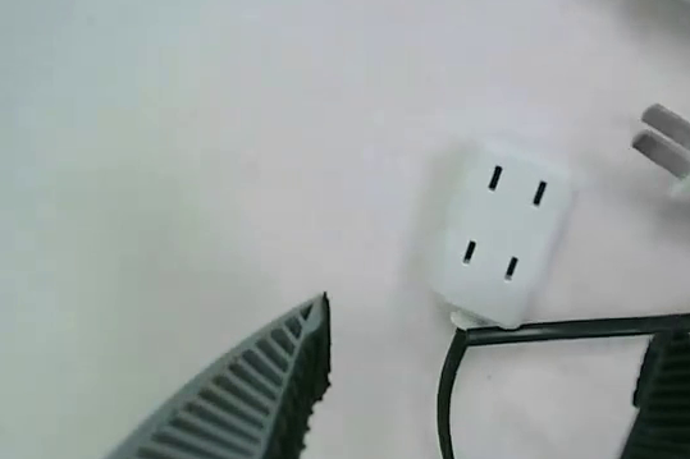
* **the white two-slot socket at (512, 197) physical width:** 3cm
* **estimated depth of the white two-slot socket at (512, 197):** 16cm
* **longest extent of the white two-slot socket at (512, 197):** 5cm
